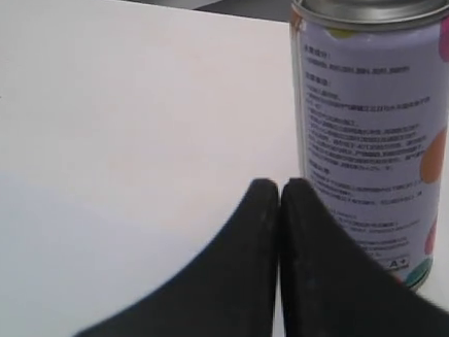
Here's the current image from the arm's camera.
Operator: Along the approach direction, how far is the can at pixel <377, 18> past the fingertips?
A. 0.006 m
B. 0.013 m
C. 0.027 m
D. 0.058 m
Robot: D.
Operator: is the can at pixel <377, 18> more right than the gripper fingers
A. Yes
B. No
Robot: A.
